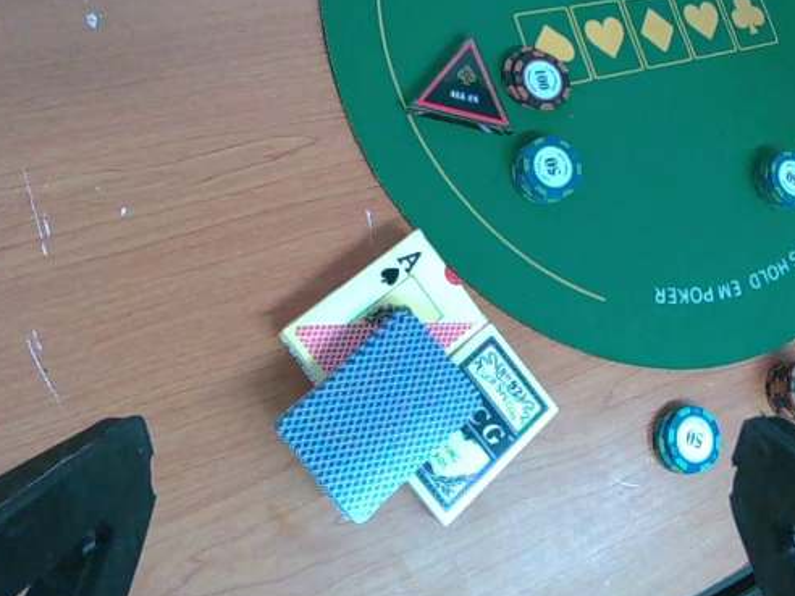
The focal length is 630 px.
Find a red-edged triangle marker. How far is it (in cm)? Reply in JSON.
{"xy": [461, 96], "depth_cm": 38.6}
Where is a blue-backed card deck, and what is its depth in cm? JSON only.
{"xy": [391, 404], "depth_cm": 31.1}
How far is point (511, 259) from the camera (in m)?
0.39
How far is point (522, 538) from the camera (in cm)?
35.5
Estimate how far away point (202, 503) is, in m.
0.31
